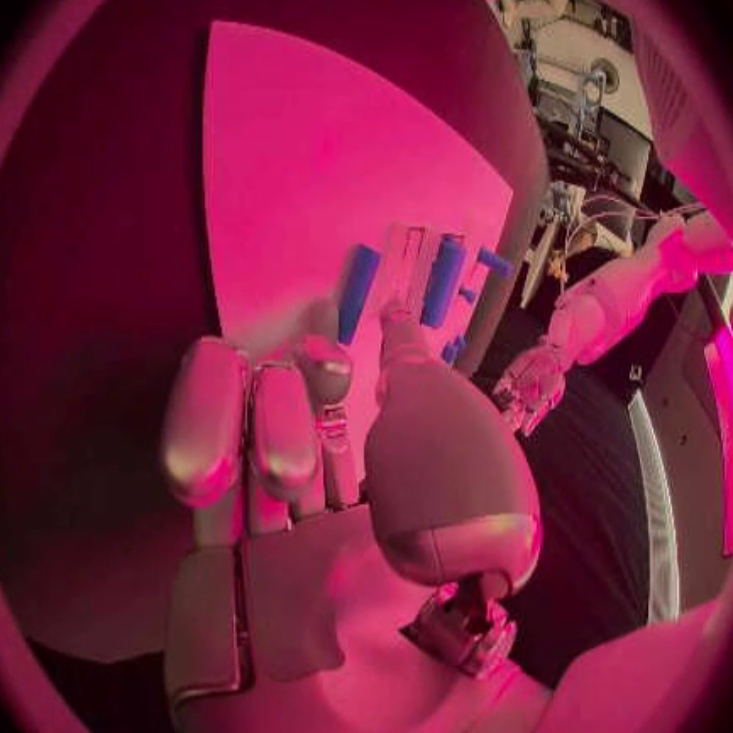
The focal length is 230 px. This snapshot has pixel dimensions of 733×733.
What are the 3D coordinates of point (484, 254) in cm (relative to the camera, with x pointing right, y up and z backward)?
(14.6, 11.1, -24.8)

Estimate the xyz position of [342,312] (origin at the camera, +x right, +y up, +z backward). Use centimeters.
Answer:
(-1.5, 2.8, -14.3)

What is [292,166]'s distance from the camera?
0.082 meters

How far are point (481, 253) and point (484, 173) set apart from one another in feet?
0.263

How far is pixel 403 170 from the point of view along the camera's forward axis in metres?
0.125

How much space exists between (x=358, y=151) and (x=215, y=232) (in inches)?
3.03

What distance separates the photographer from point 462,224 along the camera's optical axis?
205 millimetres

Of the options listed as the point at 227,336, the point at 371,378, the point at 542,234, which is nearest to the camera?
the point at 227,336

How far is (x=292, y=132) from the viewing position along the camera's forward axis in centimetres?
7.4

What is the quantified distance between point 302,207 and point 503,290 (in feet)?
1.947

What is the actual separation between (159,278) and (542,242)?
1857 millimetres

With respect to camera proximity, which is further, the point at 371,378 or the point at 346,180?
the point at 371,378

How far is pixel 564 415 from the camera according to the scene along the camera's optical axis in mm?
1279

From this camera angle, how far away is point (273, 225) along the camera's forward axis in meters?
0.090

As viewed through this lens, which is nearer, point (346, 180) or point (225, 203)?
point (225, 203)

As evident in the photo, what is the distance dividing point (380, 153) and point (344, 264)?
0.187ft

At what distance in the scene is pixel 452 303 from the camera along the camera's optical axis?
0.880 ft

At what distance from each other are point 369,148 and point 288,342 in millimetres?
99

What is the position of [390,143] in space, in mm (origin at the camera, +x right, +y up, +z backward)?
(14, 103, -108)

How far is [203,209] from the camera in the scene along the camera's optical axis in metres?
0.067

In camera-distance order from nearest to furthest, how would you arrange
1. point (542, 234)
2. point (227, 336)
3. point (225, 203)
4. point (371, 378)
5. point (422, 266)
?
point (225, 203), point (227, 336), point (422, 266), point (371, 378), point (542, 234)

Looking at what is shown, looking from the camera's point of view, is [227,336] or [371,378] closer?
[227,336]

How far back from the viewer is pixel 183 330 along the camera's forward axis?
8.1cm
